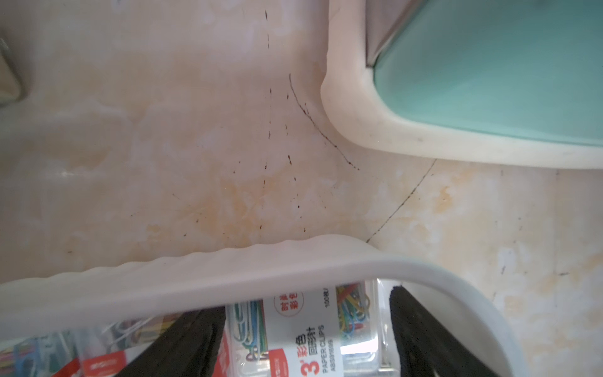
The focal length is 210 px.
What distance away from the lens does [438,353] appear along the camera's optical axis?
0.062 metres

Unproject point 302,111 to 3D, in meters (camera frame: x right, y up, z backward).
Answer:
(0.000, 0.036, -0.116)

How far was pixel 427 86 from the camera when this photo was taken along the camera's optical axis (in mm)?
65

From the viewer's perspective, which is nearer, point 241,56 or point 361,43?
point 361,43

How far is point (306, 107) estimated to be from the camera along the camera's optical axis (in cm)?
11.6

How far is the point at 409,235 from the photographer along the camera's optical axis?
12.4 cm

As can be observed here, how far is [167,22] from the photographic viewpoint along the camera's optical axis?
10.9cm

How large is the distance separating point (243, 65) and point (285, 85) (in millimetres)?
24

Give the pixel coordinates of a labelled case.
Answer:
(313, 332)

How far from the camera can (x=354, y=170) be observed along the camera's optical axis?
12.0cm

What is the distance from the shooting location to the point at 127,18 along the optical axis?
0.352 ft

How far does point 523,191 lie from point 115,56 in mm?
241

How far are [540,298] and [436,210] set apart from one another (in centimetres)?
8.9

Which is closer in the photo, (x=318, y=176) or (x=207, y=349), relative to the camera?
(x=207, y=349)

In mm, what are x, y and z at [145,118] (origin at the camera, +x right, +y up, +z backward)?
(-82, 31, -109)

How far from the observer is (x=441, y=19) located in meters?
0.051

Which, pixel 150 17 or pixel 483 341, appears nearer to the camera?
pixel 483 341

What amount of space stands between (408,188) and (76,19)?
0.634 feet
